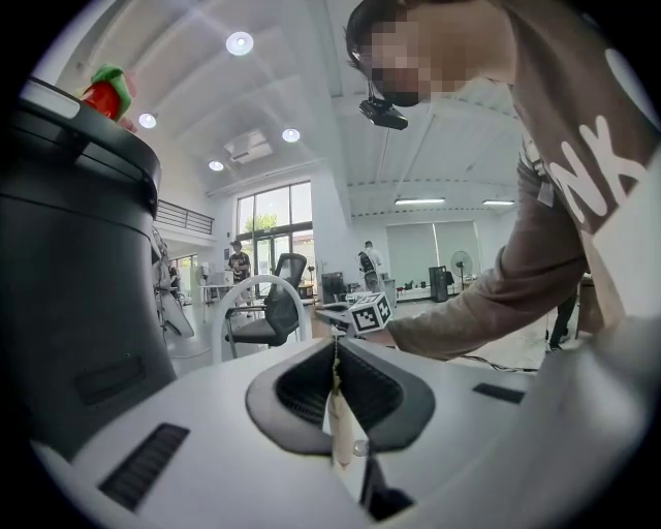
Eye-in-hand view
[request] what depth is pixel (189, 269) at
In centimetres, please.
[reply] ~495.0 centimetres.
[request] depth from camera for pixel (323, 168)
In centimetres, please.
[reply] ~511.8 centimetres.
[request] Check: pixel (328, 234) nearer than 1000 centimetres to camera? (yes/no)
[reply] Yes.
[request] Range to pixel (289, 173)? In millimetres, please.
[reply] ~5175 millimetres.
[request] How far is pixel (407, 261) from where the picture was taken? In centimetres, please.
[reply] ~475.0 centimetres.
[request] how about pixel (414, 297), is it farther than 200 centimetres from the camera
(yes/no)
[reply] Yes.
